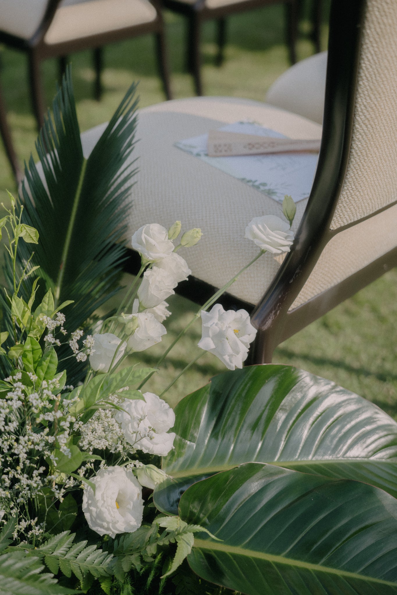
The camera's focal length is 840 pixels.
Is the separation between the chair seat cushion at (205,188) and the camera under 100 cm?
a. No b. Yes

a.

